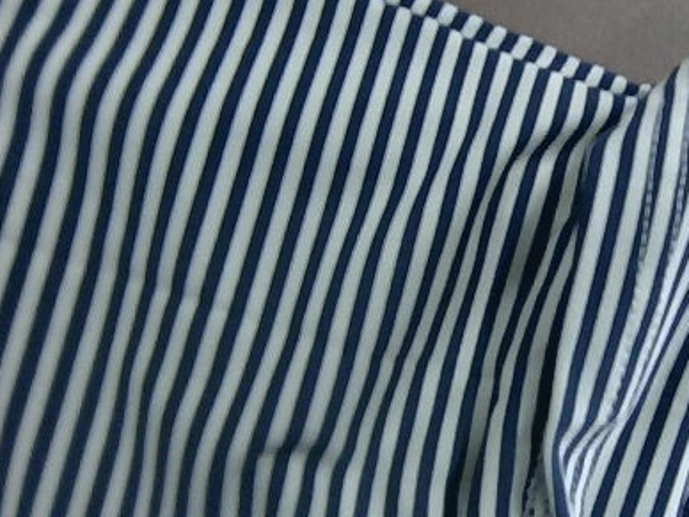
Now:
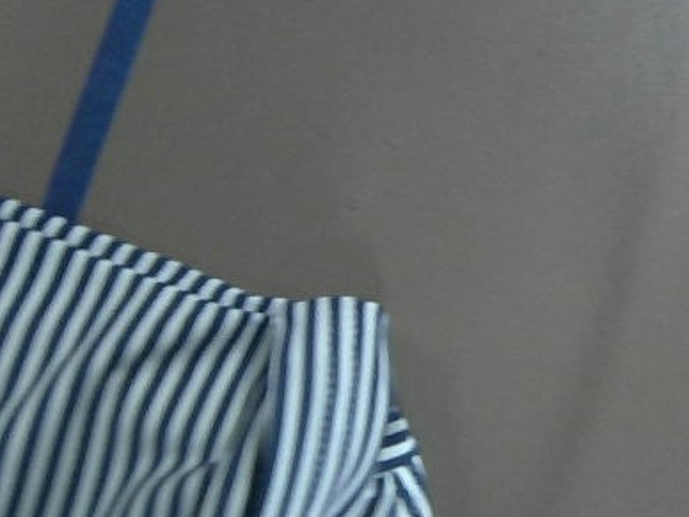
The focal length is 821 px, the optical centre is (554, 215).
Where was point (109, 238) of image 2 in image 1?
[456, 9]
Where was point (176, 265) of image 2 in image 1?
[530, 41]
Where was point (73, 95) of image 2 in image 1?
out of view
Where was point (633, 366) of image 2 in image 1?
out of view
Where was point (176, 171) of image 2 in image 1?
out of view
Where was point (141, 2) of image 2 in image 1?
out of view
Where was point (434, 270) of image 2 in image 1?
out of view
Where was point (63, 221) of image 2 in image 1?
out of view
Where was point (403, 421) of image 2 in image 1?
out of view
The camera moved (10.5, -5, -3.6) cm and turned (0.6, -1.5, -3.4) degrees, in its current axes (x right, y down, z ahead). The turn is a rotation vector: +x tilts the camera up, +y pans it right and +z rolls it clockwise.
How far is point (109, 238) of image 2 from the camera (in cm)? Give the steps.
Match in image 1: (456, 9)
Lens distortion: small
Corrected for the turn = (456, 9) rotated by (-0.6, 1.5, 3.4) degrees = (490, 14)
Disparity in x = 490 - 109 = 381 px
Pixels from centre = 490 - 554 = -64 px
Depth = (focal length * move right - pixels from centre * move ahead) / disparity = (821 * 10.5 - (-64) * (-3.6)) / 381 = (8620.5 - 230.4) / 381 = 8390.1 / 381 = 22.0 cm
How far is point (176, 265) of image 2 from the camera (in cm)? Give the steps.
Match in image 1: (530, 41)
Lens distortion: small
Corrected for the turn = (530, 41) rotated by (-0.6, 1.5, 3.4) degrees = (562, 50)
Disparity in x = 562 - 176 = 386 px
Pixels from centre = 562 - 554 = 8 px
Depth = (focal length * move right - pixels from centre * move ahead) / disparity = (821 * 10.5 - 8 * (-3.6)) / 386 = (8620.5 - (-28.8)) / 386 = 8649.3 / 386 = 22.4 cm
